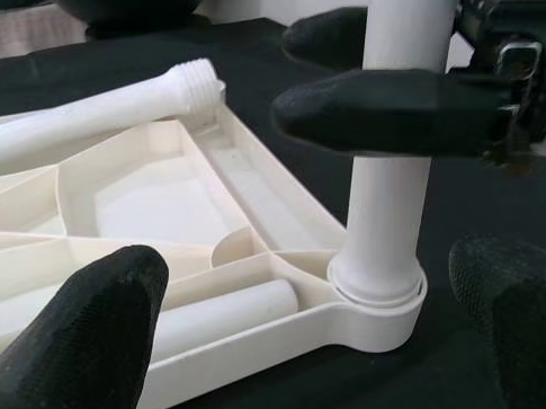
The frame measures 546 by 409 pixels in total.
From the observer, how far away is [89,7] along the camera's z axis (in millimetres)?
809

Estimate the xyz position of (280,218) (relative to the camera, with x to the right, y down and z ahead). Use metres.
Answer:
(0.006, 0.010, 0.334)

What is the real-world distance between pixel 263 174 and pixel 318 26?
0.599 feet

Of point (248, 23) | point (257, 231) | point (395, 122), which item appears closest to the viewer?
point (395, 122)

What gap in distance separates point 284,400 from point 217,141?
0.872 ft

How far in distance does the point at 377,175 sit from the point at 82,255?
0.186 meters

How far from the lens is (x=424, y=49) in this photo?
0.554 ft

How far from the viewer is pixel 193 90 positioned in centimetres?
40.4

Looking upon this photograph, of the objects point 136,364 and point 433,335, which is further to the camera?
point 433,335

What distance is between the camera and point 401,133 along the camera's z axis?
0.137m

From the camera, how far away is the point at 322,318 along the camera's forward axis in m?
0.235

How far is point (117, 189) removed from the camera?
1.183 feet

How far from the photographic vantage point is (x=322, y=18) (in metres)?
0.201

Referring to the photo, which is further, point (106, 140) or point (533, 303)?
point (106, 140)

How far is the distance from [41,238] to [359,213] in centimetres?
19.5

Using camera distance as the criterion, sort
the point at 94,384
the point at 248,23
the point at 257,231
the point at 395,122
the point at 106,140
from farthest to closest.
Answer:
the point at 248,23, the point at 106,140, the point at 257,231, the point at 395,122, the point at 94,384

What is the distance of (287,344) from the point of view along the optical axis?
9.13 inches

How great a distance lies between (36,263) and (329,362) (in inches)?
7.21

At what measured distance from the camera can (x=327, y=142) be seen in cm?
14.5

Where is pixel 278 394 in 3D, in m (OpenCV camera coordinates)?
(0.003, 0.092, 0.221)

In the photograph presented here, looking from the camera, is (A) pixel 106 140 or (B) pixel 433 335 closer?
(B) pixel 433 335

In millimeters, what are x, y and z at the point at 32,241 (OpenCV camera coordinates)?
(-149, 23, 286)

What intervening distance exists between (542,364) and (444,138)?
8.1 centimetres
